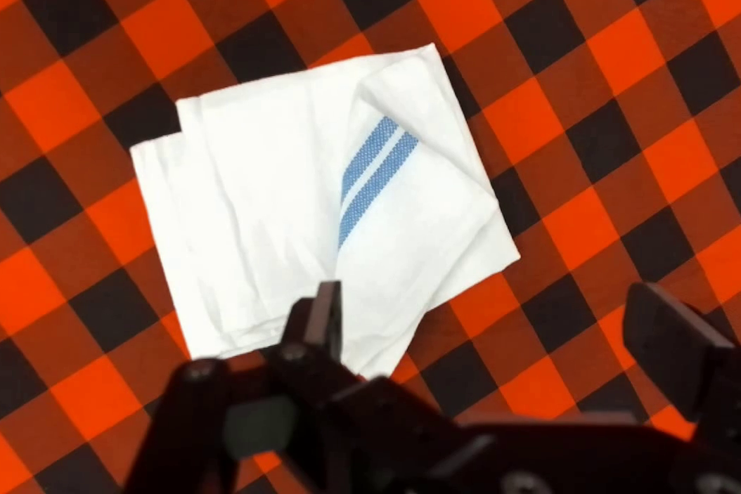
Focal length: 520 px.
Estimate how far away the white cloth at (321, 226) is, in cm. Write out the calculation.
Real span ≈ 21.2 cm
Endpoints: (164, 270), (488, 180)
Apparent span = √((488 − 164)² + (270 − 180)²) = 336 px
Depth = focal length × real span / apparent span = 520 × 21.2 / 336 = 32.8 cm
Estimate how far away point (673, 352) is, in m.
0.136
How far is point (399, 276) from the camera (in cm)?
33.6
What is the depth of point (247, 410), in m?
0.110
